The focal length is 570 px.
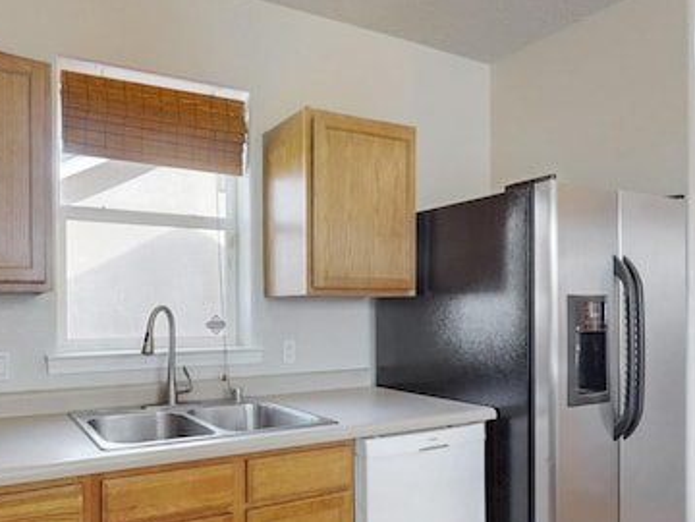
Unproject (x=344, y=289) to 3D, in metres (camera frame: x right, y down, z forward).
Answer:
(-0.02, 0.12, 2.37)

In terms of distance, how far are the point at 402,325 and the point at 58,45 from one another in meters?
1.83

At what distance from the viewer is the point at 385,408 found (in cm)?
220

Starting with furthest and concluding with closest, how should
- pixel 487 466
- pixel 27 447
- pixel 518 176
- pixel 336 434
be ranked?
1. pixel 518 176
2. pixel 487 466
3. pixel 336 434
4. pixel 27 447

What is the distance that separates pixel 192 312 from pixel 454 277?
3.69 feet

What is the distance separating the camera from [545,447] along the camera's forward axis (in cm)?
207

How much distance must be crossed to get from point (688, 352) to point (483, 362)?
912 millimetres

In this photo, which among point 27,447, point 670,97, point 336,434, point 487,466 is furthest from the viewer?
point 670,97

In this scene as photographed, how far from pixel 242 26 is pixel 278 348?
1.43 meters

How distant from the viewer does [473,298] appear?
2339mm

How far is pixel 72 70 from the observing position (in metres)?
2.16

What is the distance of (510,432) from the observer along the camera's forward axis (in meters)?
2.17

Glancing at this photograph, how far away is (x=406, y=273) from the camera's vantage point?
2.54 meters

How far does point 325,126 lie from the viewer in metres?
2.33

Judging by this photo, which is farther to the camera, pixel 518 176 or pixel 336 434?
pixel 518 176

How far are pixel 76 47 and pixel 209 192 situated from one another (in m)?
0.76

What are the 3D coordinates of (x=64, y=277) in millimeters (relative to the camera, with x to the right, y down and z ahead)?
(-1106, 63, 2119)

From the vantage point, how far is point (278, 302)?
2.58 metres

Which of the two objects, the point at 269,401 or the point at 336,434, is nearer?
the point at 336,434

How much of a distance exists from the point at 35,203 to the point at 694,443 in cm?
276

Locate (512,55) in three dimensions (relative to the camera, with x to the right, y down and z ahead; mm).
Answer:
(871, -1101, 3358)

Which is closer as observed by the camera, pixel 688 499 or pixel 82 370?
pixel 82 370

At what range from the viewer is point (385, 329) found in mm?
2807
